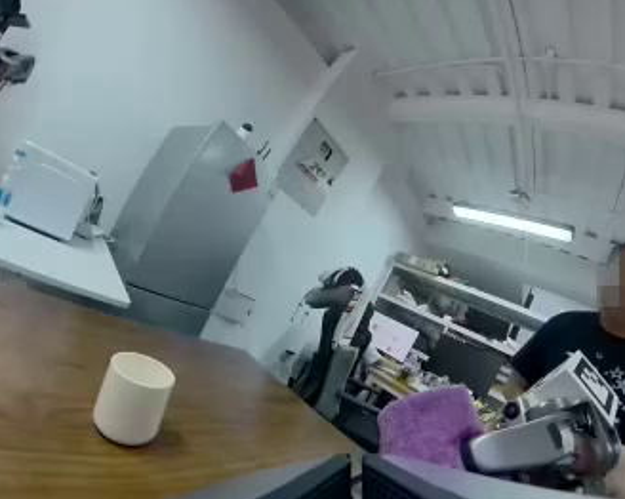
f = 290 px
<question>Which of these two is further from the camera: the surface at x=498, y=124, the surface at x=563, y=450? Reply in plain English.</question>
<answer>I'd go with the surface at x=498, y=124.</answer>
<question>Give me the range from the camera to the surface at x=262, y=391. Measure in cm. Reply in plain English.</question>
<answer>Around 68 centimetres.</answer>
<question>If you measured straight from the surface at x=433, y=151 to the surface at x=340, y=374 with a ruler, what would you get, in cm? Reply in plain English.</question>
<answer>Estimated: 263 centimetres.</answer>
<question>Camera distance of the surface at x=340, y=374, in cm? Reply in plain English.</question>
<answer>The surface at x=340, y=374 sits about 139 centimetres away.</answer>
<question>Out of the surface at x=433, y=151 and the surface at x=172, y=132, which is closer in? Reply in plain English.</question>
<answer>The surface at x=172, y=132 is the nearer one.</answer>
